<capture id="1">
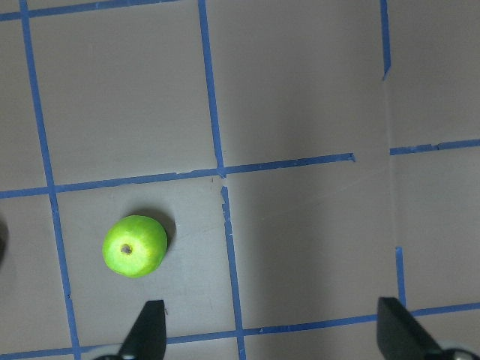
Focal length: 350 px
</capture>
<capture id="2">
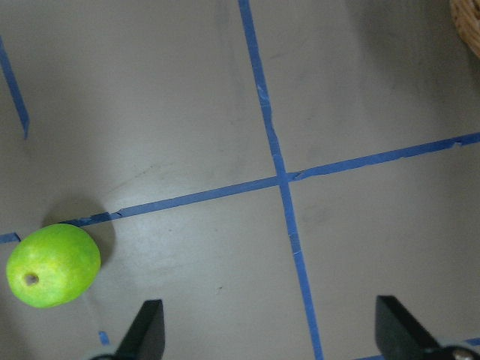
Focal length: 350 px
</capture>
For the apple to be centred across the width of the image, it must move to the right.
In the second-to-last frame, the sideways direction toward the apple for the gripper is left.
